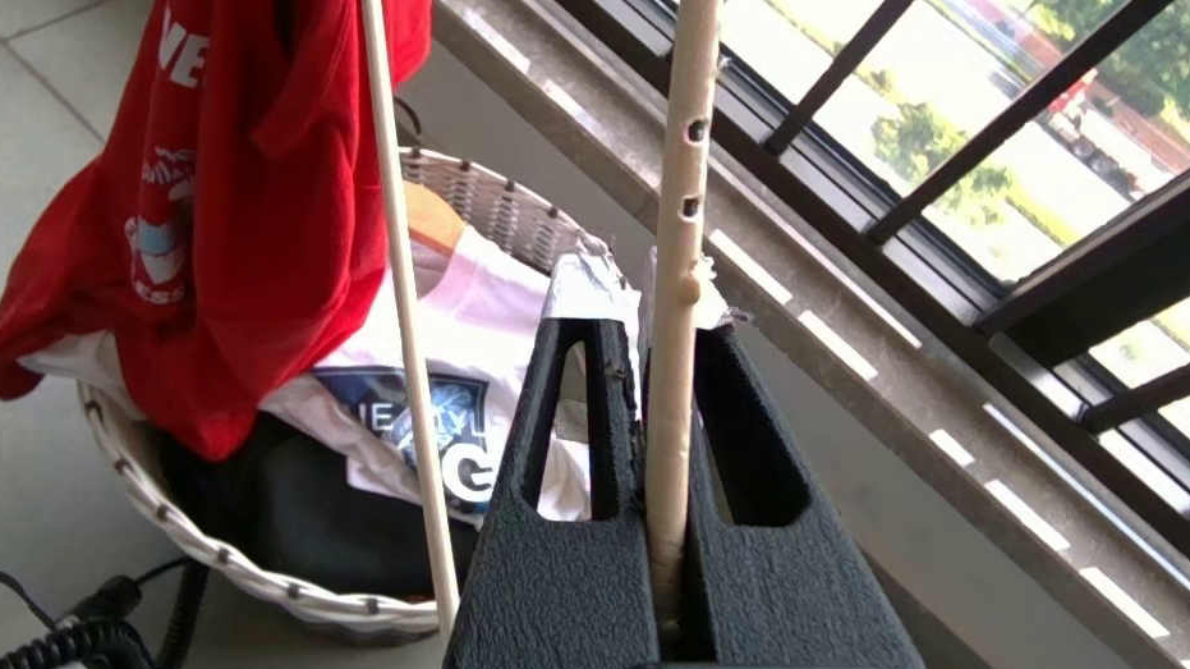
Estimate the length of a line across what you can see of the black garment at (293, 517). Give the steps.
Physical span ≈ 8.1 cm
Edges: (263, 568), (333, 451)
Apparent span = √((333 − 263)² + (568 − 451)²) = 136 px
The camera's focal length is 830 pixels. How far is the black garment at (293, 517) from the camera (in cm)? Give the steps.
Depth = focal length × physical span / apparent span = 830 × 8.1 / 136 = 49.4 cm
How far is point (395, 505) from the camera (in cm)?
52.8
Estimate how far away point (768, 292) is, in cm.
79.7
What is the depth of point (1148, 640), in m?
0.745
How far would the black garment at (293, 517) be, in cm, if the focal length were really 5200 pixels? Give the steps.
Depth = focal length × physical span / apparent span = 5200 × 8.1 / 136 = 309.7 cm
